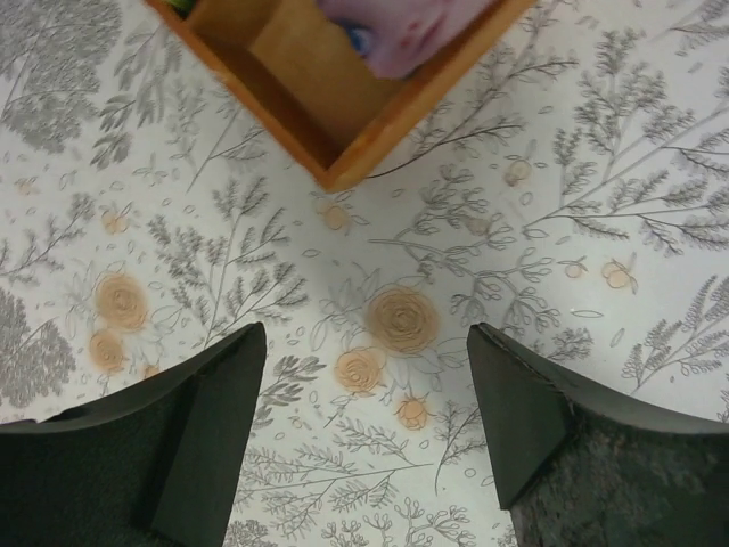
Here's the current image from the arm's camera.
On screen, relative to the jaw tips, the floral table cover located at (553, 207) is higher.
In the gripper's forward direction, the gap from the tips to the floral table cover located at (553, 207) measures 8cm.
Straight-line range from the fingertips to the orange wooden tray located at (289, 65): 15cm.
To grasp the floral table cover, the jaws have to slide right.
